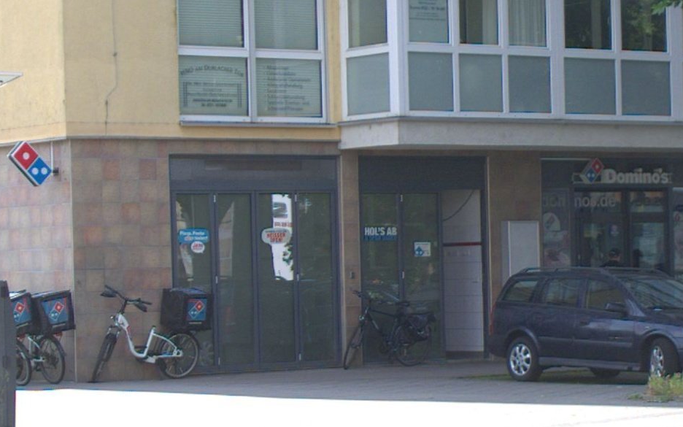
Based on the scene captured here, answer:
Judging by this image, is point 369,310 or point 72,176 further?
point 369,310

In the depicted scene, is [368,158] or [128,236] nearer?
[128,236]

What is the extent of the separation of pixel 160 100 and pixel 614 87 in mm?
7255

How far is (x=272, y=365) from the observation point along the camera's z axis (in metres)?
35.2

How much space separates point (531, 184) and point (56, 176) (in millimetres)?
8065

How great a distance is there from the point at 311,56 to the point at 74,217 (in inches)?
170

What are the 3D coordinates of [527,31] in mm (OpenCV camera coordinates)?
(2696, -2614, 36373)

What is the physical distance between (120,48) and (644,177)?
9.62 metres

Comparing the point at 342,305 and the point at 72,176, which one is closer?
the point at 72,176

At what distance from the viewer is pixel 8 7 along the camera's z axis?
35.1 meters

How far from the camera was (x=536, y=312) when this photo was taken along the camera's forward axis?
109ft

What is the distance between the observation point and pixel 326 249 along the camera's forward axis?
1427 inches

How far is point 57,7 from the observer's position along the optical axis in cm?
3406

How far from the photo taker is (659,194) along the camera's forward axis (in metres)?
42.8

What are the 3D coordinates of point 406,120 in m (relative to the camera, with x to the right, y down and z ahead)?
(0.91, -1.29, 35.25)

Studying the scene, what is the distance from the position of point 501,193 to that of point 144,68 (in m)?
6.69

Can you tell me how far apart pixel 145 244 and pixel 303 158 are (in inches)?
118

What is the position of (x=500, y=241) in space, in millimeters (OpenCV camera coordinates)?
(2407, 426, 38006)

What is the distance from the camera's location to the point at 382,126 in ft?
117

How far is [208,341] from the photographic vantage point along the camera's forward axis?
3406 cm

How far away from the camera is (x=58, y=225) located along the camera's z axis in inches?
1350
